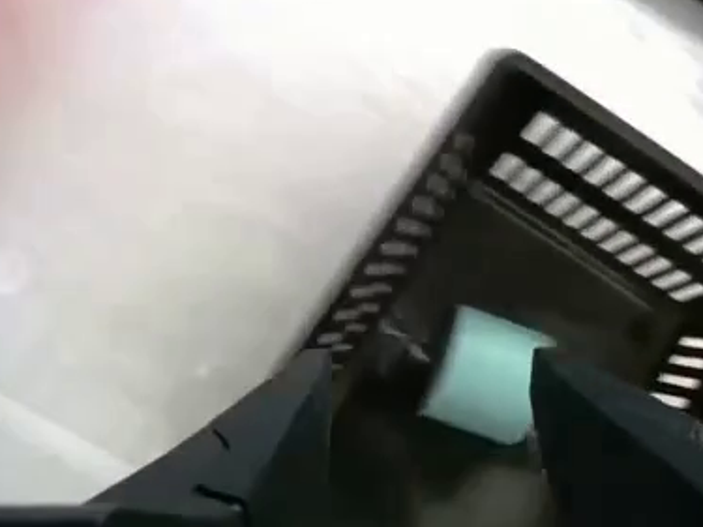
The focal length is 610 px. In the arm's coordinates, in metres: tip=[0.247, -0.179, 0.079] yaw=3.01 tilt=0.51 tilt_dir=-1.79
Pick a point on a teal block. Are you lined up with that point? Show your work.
Teal block: pixel (484, 374)
Spot straight below the gripper: (409, 378)
Offset right in the image ≈ 0.019 m
Offset up in the image ≈ 0.002 m
Image right, in the arm's axes = (cos(yaw), sin(yaw)) = (cos(3.01), sin(3.01)) = (-0.991, 0.131)
Image up, in the arm's axes = (-sin(yaw), cos(yaw)) = (-0.131, -0.991)
Move = offset right × image right + offset up × image up = 0.019 × (-0.991, 0.131) + 0.002 × (-0.131, -0.991) = (-0.019, 0.001) m
New position = tip + move = (0.247, -0.179) + (-0.019, 0.001) = (0.228, -0.178) m
Distance to move = √((-0.019)² + 0.001²) = 0.019 m
Lined up (within 0.02 m)? 0.019 < 0.02, so yes
